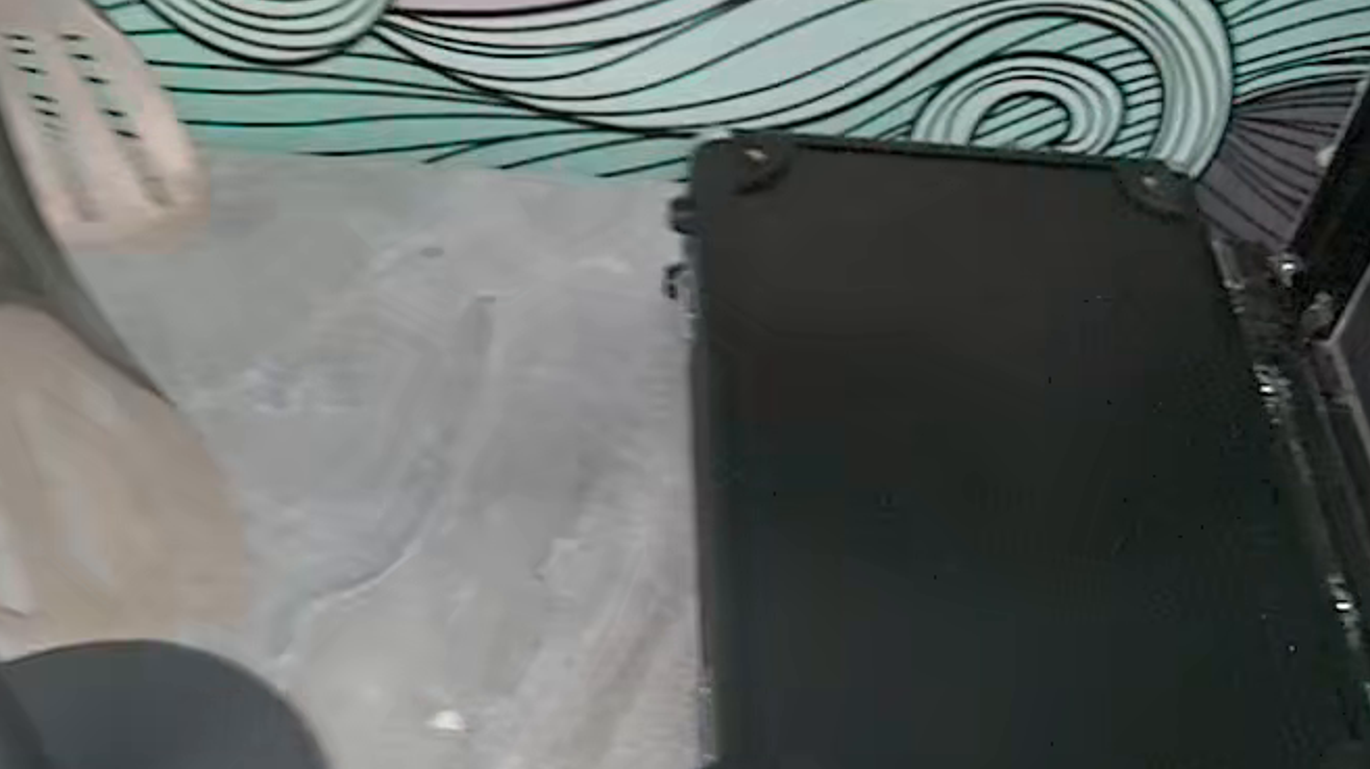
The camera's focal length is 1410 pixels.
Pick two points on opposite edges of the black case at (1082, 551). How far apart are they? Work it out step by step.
Physical size ≈ 21.8 cm
Edge pixels: (702, 556), (1328, 549)
Size in pixels = √((1328 - 702)² + (556 - 549)²) = 626 px
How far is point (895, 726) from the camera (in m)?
0.419
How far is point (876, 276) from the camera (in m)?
0.527
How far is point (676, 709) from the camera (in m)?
0.474
